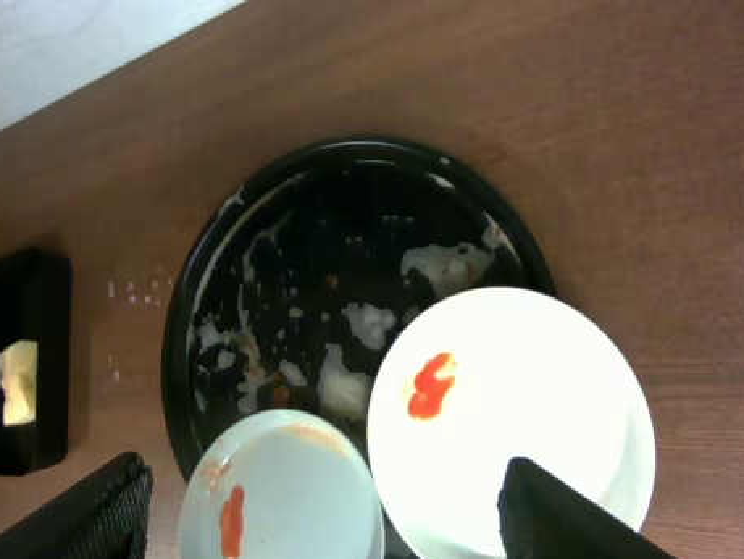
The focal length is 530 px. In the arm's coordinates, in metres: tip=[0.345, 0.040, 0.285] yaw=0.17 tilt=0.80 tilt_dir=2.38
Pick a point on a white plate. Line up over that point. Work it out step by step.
White plate: at (518, 428)
Where the gripper would land: (553, 416)
Gap right in the picture ~ -0.022 m
Gap up in the picture ~ -0.008 m
Picture right, in the arm's axes = (cos(yaw), sin(yaw)) = (cos(0.17), sin(0.17)) = (0.986, 0.169)
Picture up, in the arm's axes = (-sin(yaw), cos(yaw)) = (-0.169, 0.986)
Move = gap right * picture right + gap up * picture up = -0.022 * (0.986, 0.169) + (-0.008) * (-0.169, 0.986) = (-0.020, -0.012) m
Goal = tip + move = (0.345, 0.040) + (-0.020, -0.012) = (0.325, 0.028) m
Distance to move = sqrt((-0.020)**2 + (-0.012)**2) = 0.023 m
Lined up to begin with (within 0.02 m)? 0.023 >= 0.02, so no
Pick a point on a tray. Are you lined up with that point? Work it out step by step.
Tray: at (189, 323)
Where the gripper would land: (553, 416)
Gap right in the picture ~ -0.334 m
Gap up in the picture ~ 0.079 m
Picture right, in the arm's axes = (cos(yaw), sin(yaw)) = (cos(0.17), sin(0.17)) = (0.986, 0.169)
Picture up, in the arm's axes = (-sin(yaw), cos(yaw)) = (-0.169, 0.986)
Move = gap right * picture right + gap up * picture up = -0.334 * (0.986, 0.169) + 0.079 * (-0.169, 0.986) = (-0.343, 0.021) m
Goal = tip + move = (0.345, 0.040) + (-0.343, 0.021) = (0.002, 0.061) m
Distance to move = sqrt((-0.343)**2 + 0.021**2) = 0.344 m
Lined up (within 0.02 m)? 0.344 >= 0.02, so no
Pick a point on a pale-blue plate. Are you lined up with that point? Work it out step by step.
Pale-blue plate: at (286, 509)
Where the gripper would land: (553, 416)
Gap right in the picture ~ -0.209 m
Gap up in the picture ~ -0.081 m
Picture right, in the arm's axes = (cos(yaw), sin(yaw)) = (cos(0.17), sin(0.17)) = (0.986, 0.169)
Picture up, in the arm's axes = (-sin(yaw), cos(yaw)) = (-0.169, 0.986)
Move = gap right * picture right + gap up * picture up = -0.209 * (0.986, 0.169) + (-0.081) * (-0.169, 0.986) = (-0.192, -0.115) m
Goal = tip + move = (0.345, 0.040) + (-0.192, -0.115) = (0.153, -0.075) m
Distance to move = sqrt((-0.192)**2 + (-0.115)**2) = 0.224 m
Lined up (within 0.02 m)? 0.224 >= 0.02, so no
